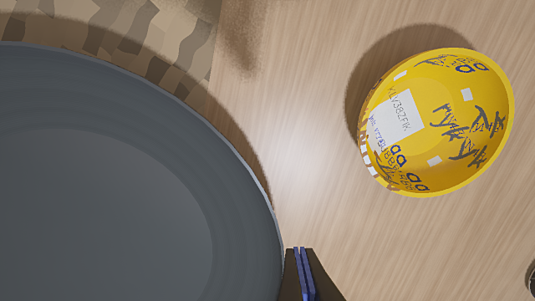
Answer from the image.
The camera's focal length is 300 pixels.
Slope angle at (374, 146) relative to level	43°
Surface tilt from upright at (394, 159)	50°
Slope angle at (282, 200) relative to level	0°
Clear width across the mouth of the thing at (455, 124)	7.9 cm
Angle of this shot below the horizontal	70°
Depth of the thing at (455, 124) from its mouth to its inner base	2.5 cm
